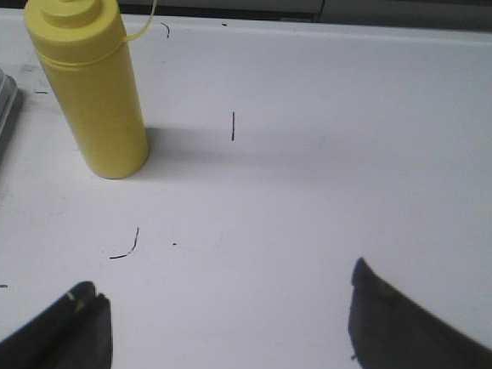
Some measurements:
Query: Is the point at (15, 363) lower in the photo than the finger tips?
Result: Yes.
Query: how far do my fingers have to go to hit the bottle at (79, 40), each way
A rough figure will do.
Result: Left 9cm / up 7cm / forward 18cm.
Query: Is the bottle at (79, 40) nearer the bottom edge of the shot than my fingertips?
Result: No.
